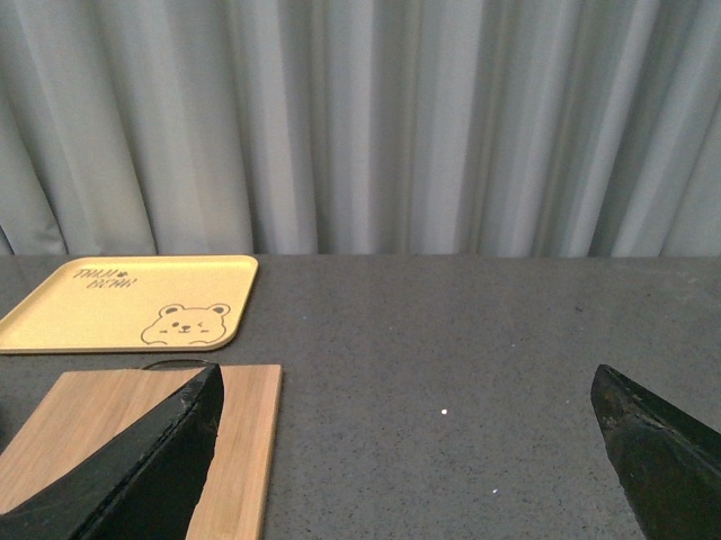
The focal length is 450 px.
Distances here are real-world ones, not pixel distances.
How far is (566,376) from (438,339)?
0.15 m

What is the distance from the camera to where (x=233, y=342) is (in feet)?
1.84

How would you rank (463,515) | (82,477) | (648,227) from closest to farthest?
(82,477), (463,515), (648,227)

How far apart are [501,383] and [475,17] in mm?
471

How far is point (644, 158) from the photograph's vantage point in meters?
0.69

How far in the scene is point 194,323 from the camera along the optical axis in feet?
1.92

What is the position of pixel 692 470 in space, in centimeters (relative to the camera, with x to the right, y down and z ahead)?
(5.4, 3.2, 7.3)

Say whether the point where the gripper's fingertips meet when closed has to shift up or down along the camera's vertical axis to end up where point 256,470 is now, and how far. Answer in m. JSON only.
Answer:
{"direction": "down", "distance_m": 0.142}

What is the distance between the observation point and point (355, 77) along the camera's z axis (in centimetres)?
64.4

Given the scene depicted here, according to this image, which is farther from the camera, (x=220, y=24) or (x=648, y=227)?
(x=648, y=227)

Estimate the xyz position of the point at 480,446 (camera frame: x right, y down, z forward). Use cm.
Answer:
(11.2, 16.1, 42.0)

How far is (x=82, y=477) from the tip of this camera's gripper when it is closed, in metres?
0.06

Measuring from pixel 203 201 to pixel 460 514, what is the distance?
1.853 ft

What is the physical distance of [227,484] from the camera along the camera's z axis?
0.37 m

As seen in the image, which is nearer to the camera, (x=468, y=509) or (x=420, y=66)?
(x=468, y=509)

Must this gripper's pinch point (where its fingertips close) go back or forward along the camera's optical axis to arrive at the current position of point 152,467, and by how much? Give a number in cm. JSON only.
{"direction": "back", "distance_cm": 2.9}

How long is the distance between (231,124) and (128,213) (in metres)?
0.22

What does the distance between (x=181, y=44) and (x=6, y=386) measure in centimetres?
46.5

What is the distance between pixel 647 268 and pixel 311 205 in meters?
0.55

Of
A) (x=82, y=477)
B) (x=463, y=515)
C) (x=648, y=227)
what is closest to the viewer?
(x=82, y=477)

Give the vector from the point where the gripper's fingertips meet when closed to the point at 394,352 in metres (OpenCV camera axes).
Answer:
(0.033, 0.070, 0.438)

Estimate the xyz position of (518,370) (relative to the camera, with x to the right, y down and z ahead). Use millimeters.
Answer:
(180, 109, 511)

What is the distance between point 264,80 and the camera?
62.9cm

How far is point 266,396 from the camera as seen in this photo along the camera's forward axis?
45.6 cm

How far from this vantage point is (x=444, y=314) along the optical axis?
0.61 meters

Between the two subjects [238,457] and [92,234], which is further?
[92,234]

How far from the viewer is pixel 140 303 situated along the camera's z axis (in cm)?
63.1
